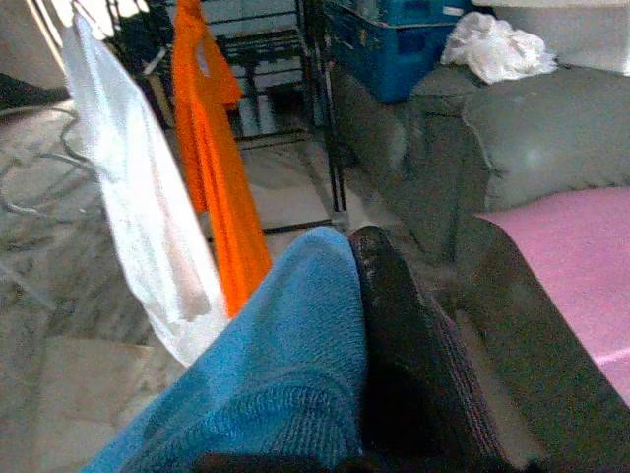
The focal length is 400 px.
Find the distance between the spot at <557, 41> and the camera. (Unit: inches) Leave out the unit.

29.1

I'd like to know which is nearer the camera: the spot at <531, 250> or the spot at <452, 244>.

spot at <531, 250>

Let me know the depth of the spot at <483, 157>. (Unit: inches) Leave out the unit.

26.8

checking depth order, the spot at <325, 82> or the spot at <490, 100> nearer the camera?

spot at <490, 100>

